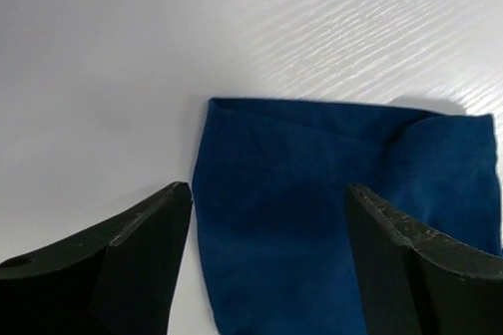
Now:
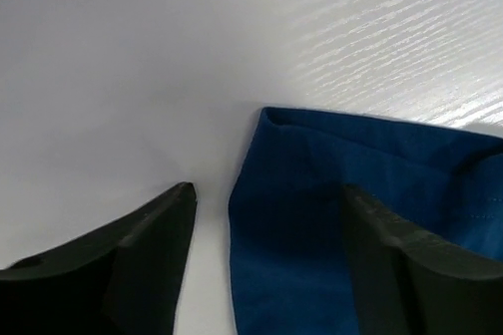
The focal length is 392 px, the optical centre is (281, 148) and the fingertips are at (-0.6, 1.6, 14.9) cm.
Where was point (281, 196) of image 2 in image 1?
[236, 175]
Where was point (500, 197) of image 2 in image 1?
[421, 157]
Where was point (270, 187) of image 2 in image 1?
[225, 167]
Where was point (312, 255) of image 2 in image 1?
[269, 227]
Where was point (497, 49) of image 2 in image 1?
[406, 33]
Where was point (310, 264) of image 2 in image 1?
[268, 235]
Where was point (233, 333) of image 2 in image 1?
[207, 308]
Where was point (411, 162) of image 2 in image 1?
[346, 136]
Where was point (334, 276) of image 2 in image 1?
[291, 244]
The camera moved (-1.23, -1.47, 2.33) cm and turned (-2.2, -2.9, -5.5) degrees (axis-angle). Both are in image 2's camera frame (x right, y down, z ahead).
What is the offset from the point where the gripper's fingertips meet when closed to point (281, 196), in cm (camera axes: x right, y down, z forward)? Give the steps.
Match in image 1: (236, 175)
Lens distortion: small
Without the rotation = (236, 175) rotated by (2.2, 2.9, 5.5) degrees = (254, 156)
Disparity in y = 156 - 196 = -40 px
Pixels from centre = 156 - 148 = 8 px
Depth = (focal length · move down - pixels from centre · move ahead) / disparity = (392 · (-1.47) - 8 · 2.33) / (-40) = (-576.24 - 18.64) / (-40) = -594.88 / (-40) = 14.9 cm
Right of the camera = (x - centre x) · depth / focal length = (281 - 281) · 14.9 / 392 = 0.0 cm
Down from the camera = (y - centre y) · depth / focal length = (196 - 148) · 14.9 / 392 = 1.8 cm
From the fingertips = (right, down, depth) - fingertips = (0.0, 1.8, 14.9) - (-0.6, 1.6, 14.9) = (0.6, 0.2, 0.0) cm
Between the fingers? yes
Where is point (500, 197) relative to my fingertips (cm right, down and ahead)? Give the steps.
Match in image 1: (421, 157)
Lens distortion: small
Without the rotation = (421, 157) rotated by (2.2, 2.9, 5.5) degrees = (443, 157)
Disparity in x = 443 - 500 = -57 px
Pixels from centre = 443 - 281 = 162 px
Depth = (focal length · move right - pixels from centre · move ahead) / disparity = (392 · (-1.23) - 162 · 2.33) / (-57) = (-482.16 - 377.46) / (-57) = -859.62 / (-57) = 15.1 cm
Right of the camera = (x - centre x) · depth / focal length = (500 - 281) · 15.1 / 392 = 8.4 cm
Down from the camera = (y - centre y) · depth / focal length = (197 - 148) · 15.1 / 392 = 1.9 cm
From the fingertips = (right, down, depth) - fingertips = (8.4, 1.9, 15.1) - (-0.6, 1.6, 14.9) = (9.0, 0.3, 0.2) cm
Between the fingers? no
